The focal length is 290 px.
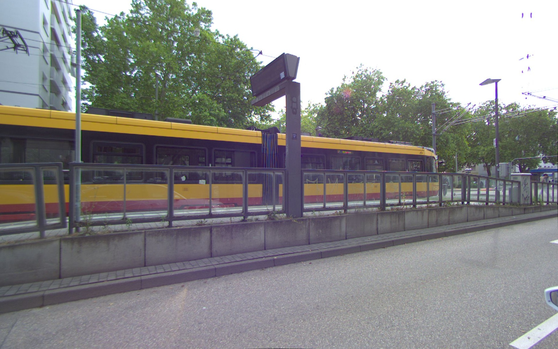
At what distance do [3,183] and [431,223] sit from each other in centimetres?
1175

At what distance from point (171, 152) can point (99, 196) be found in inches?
155

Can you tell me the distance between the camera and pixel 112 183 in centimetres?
907

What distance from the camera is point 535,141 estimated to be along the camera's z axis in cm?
6707

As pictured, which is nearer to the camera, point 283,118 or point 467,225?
point 283,118

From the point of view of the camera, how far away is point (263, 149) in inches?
470

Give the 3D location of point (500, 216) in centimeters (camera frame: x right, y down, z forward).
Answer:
(729, 126, 949)

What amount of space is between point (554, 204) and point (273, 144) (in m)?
12.7

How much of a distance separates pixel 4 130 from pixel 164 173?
22.2 feet

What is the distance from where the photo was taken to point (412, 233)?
674 cm

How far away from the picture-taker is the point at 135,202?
9414 millimetres

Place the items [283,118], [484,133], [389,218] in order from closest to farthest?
[283,118]
[389,218]
[484,133]

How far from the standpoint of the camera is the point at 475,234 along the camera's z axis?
24.1 feet

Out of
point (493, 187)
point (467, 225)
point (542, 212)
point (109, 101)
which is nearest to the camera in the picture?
point (467, 225)

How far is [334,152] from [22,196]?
1155 centimetres

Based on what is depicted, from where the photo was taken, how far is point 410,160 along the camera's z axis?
60.6 feet

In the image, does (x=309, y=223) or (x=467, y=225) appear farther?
(x=467, y=225)

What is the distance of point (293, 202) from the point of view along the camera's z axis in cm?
571

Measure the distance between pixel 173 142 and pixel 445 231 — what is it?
29.1 ft

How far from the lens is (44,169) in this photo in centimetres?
374

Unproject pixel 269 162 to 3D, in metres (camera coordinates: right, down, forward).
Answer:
(-0.47, -0.58, 12.12)

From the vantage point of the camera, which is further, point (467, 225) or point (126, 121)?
point (126, 121)

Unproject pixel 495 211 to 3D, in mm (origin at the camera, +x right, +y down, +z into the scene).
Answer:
(7360, 1145, 9838)
